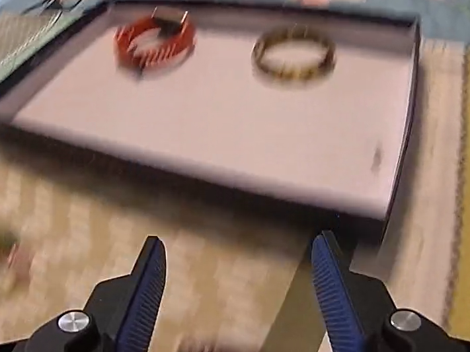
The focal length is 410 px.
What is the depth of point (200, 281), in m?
0.182
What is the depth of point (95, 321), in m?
0.079
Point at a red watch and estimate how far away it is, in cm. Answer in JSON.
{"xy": [176, 27], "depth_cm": 33.1}
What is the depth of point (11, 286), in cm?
18.7
